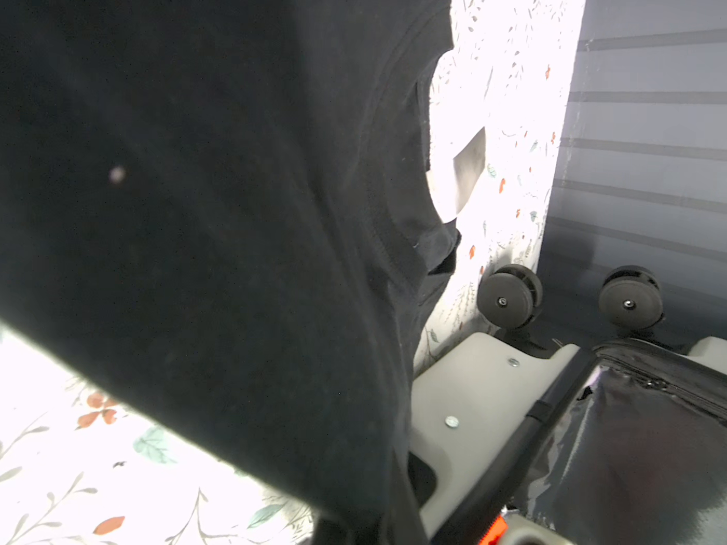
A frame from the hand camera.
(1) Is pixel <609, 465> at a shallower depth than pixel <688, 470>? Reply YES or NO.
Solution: NO.
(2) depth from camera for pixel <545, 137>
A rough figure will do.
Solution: Around 42 centimeters.
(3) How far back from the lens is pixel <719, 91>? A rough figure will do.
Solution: Around 39 centimeters.
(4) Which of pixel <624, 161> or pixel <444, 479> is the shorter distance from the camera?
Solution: Pixel <444, 479>.
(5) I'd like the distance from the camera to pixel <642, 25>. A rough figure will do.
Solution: Around 41 centimeters.
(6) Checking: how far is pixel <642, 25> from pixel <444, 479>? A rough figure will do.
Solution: Around 52 centimeters.
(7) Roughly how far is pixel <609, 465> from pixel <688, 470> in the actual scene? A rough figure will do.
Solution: Around 8 centimeters.
